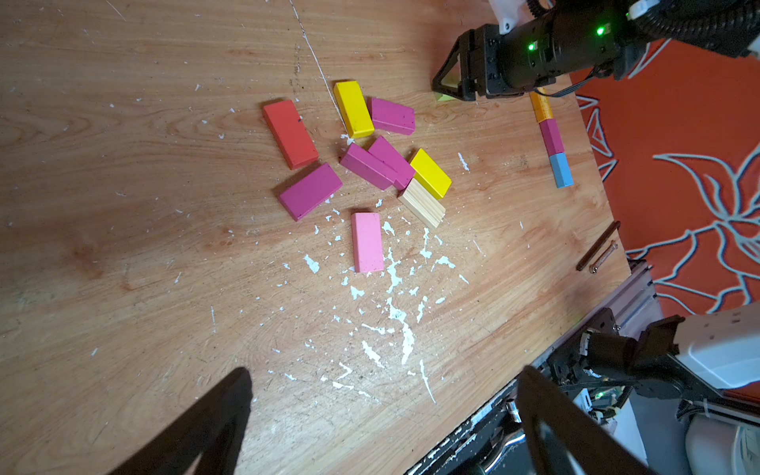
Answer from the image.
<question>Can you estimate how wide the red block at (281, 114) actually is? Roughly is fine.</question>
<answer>about 3 cm</answer>
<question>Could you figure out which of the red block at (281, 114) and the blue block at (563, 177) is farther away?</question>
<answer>the blue block</answer>
